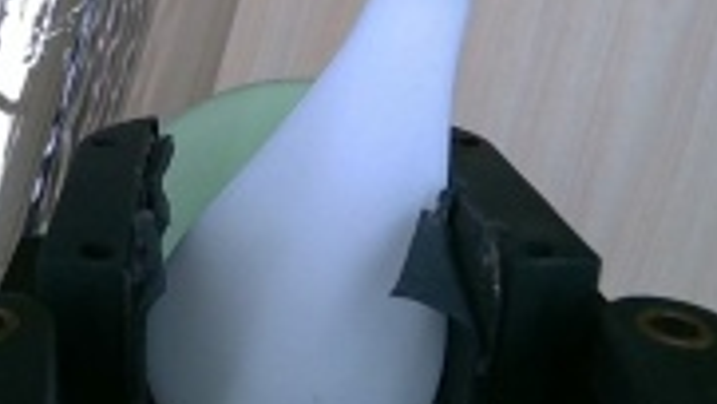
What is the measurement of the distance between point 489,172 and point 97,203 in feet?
0.145

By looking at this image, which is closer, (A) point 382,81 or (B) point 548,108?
(A) point 382,81

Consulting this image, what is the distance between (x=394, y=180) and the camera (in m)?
0.095

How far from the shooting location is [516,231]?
3.42 inches

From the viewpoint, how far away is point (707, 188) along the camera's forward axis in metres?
0.349

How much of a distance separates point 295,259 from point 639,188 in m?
0.278

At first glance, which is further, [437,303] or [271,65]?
[271,65]

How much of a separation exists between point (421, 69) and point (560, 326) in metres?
0.033

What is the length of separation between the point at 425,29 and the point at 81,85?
0.191 meters

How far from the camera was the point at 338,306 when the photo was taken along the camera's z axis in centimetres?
9.2

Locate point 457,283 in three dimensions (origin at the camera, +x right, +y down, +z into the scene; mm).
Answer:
(10, 8, 92)

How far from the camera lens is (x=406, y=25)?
0.339 ft

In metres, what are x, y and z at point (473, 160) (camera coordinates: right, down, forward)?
(0.013, -0.005, 0.108)

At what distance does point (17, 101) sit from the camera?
13.05 inches

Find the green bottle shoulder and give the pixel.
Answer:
(227, 124)

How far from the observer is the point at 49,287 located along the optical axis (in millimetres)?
75

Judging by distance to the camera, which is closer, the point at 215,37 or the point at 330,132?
the point at 330,132

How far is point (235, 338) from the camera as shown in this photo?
0.301 feet
